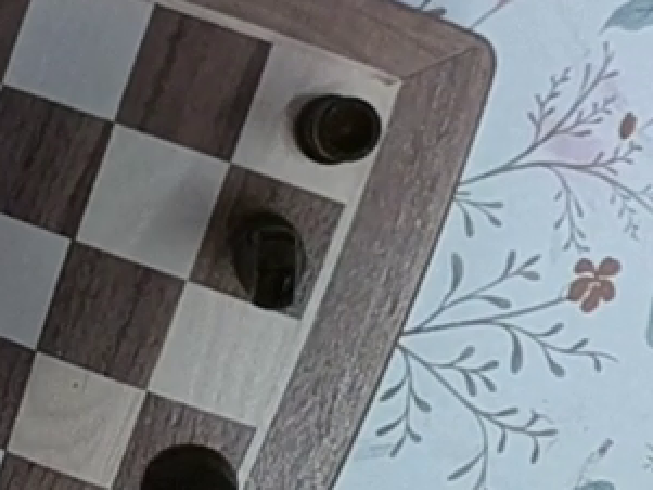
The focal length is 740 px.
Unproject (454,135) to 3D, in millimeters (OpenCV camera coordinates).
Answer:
(32, -27, 183)

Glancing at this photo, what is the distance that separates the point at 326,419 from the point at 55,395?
0.070 metres

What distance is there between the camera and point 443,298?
0.702 ft

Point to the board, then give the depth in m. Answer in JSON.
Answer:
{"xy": [413, 217], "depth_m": 0.184}

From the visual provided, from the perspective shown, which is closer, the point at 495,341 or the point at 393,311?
the point at 393,311

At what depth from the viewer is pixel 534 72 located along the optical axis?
209 millimetres

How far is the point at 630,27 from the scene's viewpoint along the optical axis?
21.1 centimetres

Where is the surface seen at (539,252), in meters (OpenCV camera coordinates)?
(0.064, 0.003, 0.216)

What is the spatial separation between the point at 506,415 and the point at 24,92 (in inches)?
6.58

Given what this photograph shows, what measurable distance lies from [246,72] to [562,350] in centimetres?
12.8

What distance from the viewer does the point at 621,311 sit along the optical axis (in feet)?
0.732

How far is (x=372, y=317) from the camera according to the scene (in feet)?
0.612

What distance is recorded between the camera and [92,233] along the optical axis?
0.173 metres

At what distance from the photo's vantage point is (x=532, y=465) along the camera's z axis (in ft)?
0.743

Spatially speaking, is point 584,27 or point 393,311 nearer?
point 393,311

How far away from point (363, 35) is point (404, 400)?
106 millimetres

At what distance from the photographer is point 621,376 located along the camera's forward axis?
22.6cm

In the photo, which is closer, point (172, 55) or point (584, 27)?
point (172, 55)
